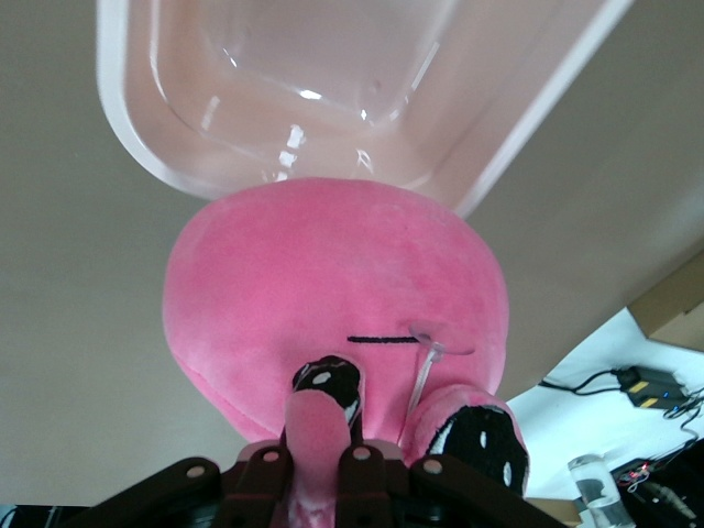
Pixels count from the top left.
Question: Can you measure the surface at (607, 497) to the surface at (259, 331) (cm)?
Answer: 115.3 centimetres

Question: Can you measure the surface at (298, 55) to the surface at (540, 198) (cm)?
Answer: 30.5 centimetres

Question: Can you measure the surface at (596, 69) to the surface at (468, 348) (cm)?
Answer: 34.3 centimetres

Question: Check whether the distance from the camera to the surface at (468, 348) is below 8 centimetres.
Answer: no

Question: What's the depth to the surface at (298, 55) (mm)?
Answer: 345 millimetres

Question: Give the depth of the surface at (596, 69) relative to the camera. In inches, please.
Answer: 15.1 inches

